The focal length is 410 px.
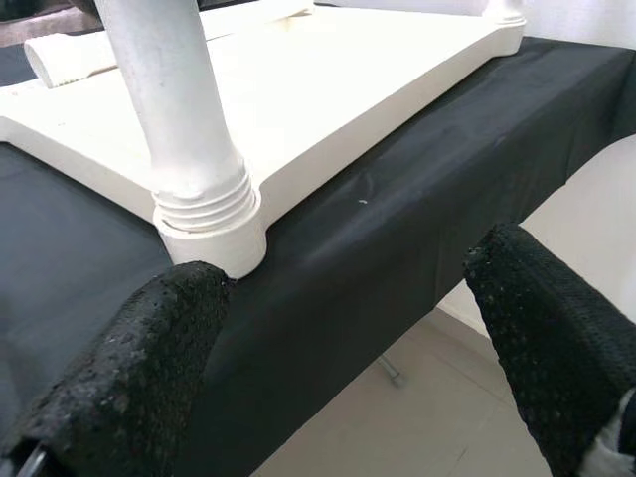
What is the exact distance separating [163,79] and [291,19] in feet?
1.553

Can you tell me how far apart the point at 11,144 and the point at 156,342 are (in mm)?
386

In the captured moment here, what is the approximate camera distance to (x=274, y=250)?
222 millimetres

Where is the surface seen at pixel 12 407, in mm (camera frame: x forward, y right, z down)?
(156, -122, 68)

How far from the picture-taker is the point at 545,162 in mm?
356

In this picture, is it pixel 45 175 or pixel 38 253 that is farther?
pixel 45 175

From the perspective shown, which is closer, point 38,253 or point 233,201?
point 233,201

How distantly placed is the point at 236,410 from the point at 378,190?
154 mm

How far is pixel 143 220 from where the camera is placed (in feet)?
0.830

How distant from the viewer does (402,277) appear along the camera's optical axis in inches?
10.25

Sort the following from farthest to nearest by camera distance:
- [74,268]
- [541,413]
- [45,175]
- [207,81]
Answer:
[45,175] → [74,268] → [207,81] → [541,413]

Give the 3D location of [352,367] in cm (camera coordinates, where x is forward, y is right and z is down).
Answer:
(25.8, 1.9, 8.5)

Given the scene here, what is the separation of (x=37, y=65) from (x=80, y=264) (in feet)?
0.937

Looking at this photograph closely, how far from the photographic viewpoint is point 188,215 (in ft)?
0.594

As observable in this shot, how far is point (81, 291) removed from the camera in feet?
0.673

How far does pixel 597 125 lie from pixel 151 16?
45.2cm

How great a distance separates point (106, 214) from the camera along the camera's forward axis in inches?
10.28

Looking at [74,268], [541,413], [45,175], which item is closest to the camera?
[541,413]

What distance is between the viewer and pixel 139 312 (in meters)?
0.068

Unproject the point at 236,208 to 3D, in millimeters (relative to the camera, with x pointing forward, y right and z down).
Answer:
(190, -41, -13)

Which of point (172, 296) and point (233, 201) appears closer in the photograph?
point (172, 296)

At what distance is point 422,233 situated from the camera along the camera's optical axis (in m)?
0.260

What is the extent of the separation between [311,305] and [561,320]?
15.4 centimetres
